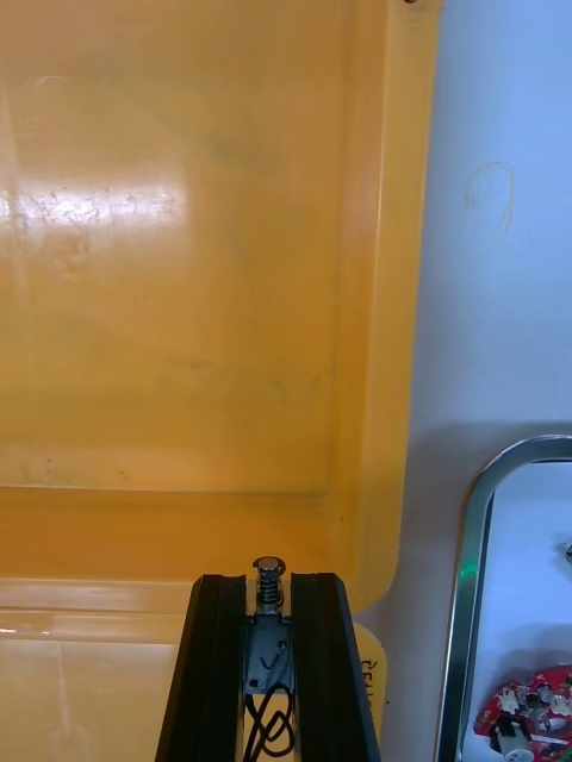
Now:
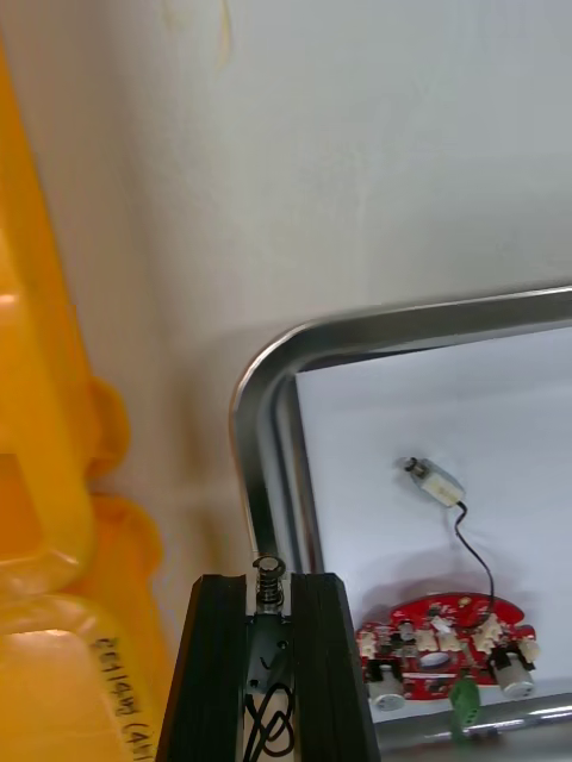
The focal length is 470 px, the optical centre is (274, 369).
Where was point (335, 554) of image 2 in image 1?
[490, 616]
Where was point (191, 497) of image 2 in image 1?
hidden
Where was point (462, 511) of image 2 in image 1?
out of view
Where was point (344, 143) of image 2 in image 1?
out of view
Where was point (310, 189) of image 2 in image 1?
[540, 330]
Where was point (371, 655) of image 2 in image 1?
[512, 710]
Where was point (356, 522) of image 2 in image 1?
[514, 591]
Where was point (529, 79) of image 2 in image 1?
out of view
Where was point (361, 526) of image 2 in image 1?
[517, 596]
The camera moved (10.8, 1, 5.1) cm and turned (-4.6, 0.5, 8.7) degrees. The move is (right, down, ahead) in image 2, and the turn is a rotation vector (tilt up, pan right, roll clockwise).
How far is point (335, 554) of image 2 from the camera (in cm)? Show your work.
Match in image 1: (490, 616)
Lens distortion: small
Without the rotation = (490, 616) rotated by (4.6, -0.5, -8.7) degrees = (508, 536)
Disparity in x = 508 - 335 = 173 px
Pixels from centre = 508 - 274 = 234 px
Depth = (focal length · move right - pixels from centre · move ahead) / disparity = (470 · 10.8 - 234 · 5.1) / 173 = (5076 - 1193.4) / 173 = 3882.6 / 173 = 22.4 cm
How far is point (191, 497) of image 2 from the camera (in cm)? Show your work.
Match in image 1: hidden, so can't triangulate
Estimated depth ≈ 21.2 cm
